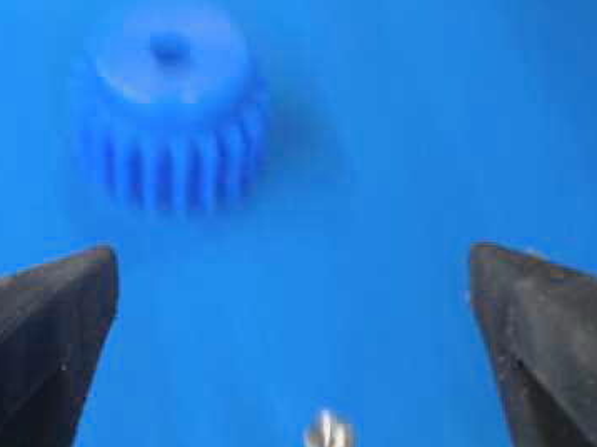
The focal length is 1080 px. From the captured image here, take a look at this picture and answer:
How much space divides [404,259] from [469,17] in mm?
133

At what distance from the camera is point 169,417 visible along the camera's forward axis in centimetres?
30.4

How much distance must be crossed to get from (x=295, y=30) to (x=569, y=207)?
0.418 ft

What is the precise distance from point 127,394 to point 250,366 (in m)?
0.04

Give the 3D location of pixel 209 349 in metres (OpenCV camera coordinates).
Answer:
(-0.026, 0.037, 0.320)

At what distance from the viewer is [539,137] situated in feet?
1.29

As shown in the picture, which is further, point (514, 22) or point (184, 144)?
point (514, 22)

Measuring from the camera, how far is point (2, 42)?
1.325ft

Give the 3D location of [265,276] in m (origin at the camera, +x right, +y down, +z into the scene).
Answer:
(-0.010, 0.016, 0.340)

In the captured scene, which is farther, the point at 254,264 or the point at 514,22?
the point at 514,22

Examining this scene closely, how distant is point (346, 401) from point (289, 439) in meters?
0.02

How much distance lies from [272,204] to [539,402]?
9.12 inches

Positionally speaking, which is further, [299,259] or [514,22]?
[514,22]

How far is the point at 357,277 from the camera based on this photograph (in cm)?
34.3

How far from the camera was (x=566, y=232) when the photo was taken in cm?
36.3

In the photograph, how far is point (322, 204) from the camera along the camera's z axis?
0.36 metres

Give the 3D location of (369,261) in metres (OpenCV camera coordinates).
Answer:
(0.023, 0.012, 0.348)

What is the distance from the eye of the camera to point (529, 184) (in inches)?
14.84

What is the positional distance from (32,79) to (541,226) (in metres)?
0.19

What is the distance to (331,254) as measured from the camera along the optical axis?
349 millimetres

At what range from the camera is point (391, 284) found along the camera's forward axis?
0.34 m
